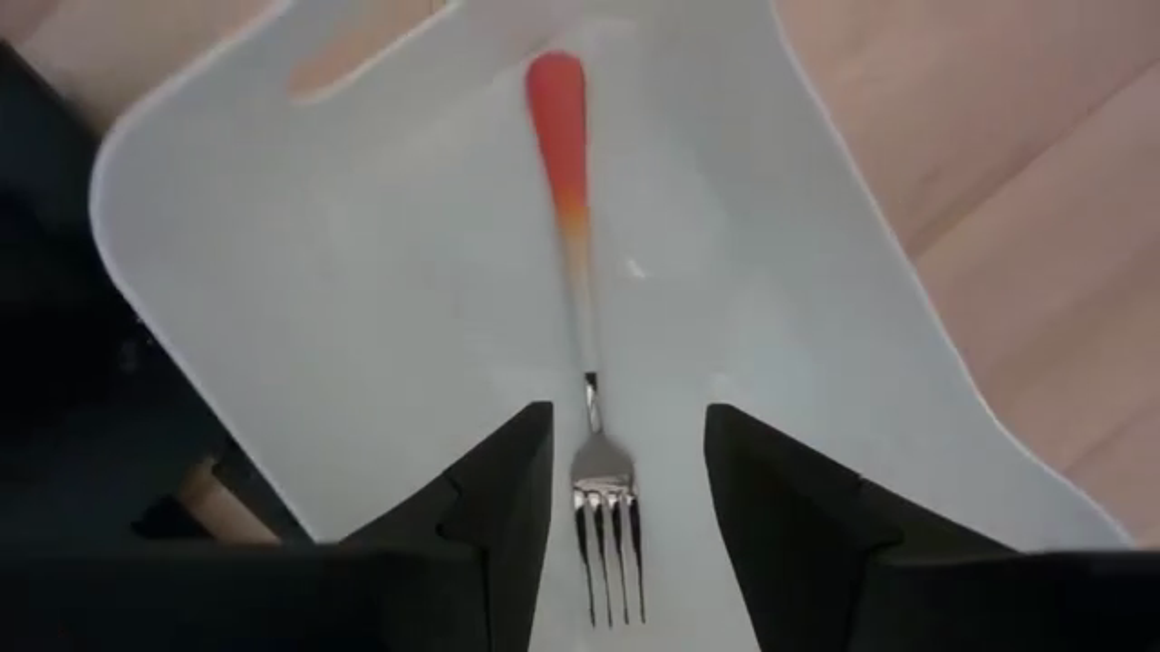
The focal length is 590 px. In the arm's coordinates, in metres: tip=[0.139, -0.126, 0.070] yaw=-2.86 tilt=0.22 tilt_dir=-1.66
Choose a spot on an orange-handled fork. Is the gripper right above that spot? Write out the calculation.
Orange-handled fork: at (579, 272)
Going straight down, the gripper lands at: (595, 354)
Offset right in the picture ≈ -0.005 m
Offset up in the picture ≈ 0.026 m
Picture right, in the arm's axes = (cos(yaw), sin(yaw)) = (cos(-2.86), sin(-2.86)) = (-0.961, -0.278)
Picture up, in the arm's axes = (-sin(yaw), cos(yaw)) = (0.278, -0.961)
Move = offset right × picture right + offset up × picture up = -0.005 × (-0.961, -0.278) + 0.026 × (0.278, -0.961) = (0.012, -0.024) m
Goal = tip + move = (0.139, -0.126) + (0.012, -0.024) = (0.151, -0.150) m
Distance to move = √(0.012² + (-0.024)²) = 0.027 m
Lined up (within 0.02 m)? 0.027 ≥ 0.02, so no
